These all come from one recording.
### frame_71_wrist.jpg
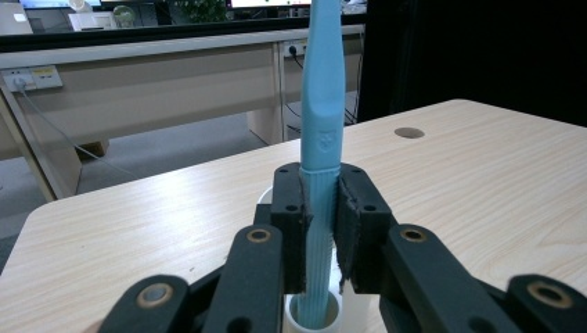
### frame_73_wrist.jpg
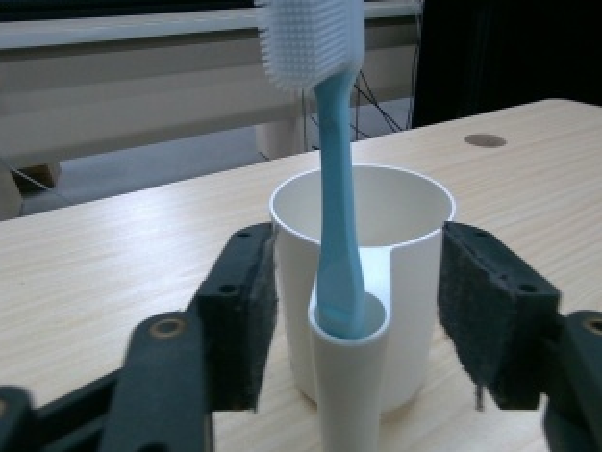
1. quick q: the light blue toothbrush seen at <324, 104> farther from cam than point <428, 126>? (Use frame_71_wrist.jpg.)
No
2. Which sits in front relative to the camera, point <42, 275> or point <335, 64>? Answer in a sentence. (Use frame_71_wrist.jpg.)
Of point <335, 64> and point <42, 275>, the one nearer the lens is point <335, 64>.
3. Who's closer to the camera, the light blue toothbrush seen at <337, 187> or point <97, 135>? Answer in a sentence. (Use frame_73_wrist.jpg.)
Of the light blue toothbrush seen at <337, 187> and point <97, 135>, the camera is closer to the light blue toothbrush seen at <337, 187>.
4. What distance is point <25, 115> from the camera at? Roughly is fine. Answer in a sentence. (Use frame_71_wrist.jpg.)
The range from the camera to point <25, 115> is 122 centimetres.
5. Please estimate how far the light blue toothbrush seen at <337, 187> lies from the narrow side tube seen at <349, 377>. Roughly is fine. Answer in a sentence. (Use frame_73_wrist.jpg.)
As the crow flies, the light blue toothbrush seen at <337, 187> to the narrow side tube seen at <349, 377> is 5 centimetres.
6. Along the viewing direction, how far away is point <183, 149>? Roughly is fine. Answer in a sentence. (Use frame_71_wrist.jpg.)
The distance from the camera to point <183, 149> comes out to 209 centimetres.
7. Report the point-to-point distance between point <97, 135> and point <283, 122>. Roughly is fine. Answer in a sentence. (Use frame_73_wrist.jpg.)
Point <283, 122> lies at a distance from point <97, 135> of about 75 centimetres.
